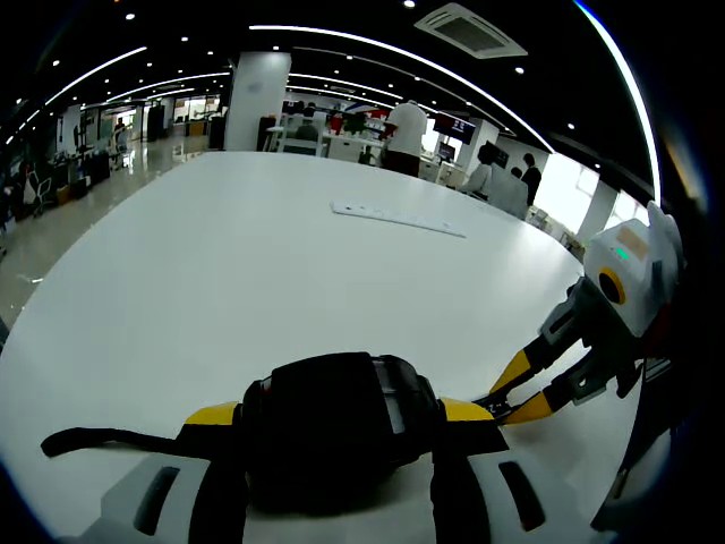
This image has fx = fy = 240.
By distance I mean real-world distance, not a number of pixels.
1. How far apart, point to point, are the point at (547, 342) and the point at (324, 210)?
36.8 cm.
2. Work out how far the point at (324, 210) is from the camera's viewpoint.
39.3 cm.
3. How far back from the lens is the point at (269, 91)?
363.3 cm.
4. What's the camera's distance to the point at (547, 342)?
14.6 cm.
